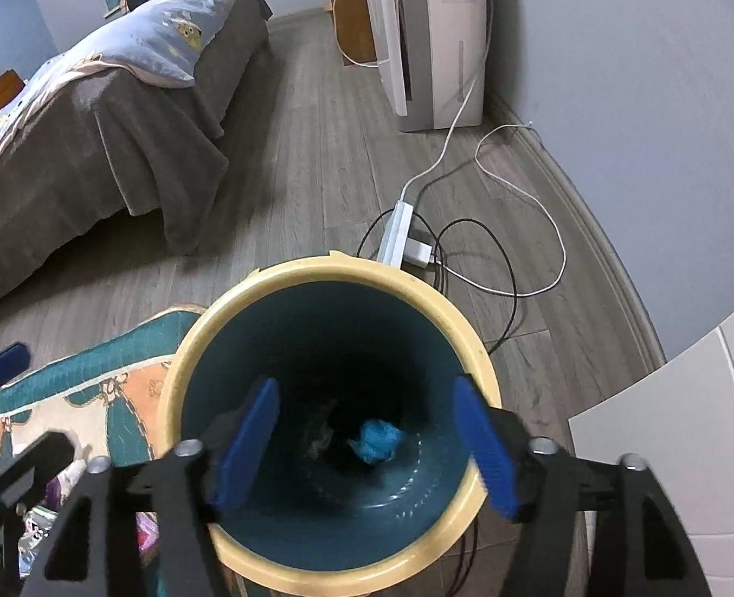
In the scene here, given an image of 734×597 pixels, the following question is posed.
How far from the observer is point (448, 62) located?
0.63m

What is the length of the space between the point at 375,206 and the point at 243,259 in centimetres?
29.5

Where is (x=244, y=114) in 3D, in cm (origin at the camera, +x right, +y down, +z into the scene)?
(-44.9, -67.5, 102.9)

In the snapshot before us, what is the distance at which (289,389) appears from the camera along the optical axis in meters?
0.39

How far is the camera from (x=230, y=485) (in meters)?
0.07

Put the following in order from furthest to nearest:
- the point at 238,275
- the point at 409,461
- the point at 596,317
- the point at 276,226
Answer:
the point at 276,226 > the point at 238,275 > the point at 596,317 > the point at 409,461

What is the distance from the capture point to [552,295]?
1.693 ft

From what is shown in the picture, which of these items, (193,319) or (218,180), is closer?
(193,319)

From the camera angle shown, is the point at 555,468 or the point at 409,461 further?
the point at 409,461

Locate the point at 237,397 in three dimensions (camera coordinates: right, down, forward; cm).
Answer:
(-13.1, 10.0, 31.1)

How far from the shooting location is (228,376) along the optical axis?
0.29m

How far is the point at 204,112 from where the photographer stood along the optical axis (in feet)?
2.23

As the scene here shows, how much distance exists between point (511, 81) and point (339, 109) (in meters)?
0.53

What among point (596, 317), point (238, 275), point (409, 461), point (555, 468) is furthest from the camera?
point (238, 275)

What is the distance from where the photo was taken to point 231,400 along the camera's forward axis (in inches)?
11.80

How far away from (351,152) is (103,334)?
0.76m

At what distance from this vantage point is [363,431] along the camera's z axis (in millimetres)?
389

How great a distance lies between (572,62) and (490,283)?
445mm

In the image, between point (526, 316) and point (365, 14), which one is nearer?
point (526, 316)

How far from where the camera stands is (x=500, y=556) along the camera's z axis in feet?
1.07

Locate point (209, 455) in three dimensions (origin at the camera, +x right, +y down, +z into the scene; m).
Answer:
(-0.040, 0.040, 0.071)

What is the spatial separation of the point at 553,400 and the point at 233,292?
17.90 inches

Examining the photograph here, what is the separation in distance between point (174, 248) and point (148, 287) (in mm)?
112
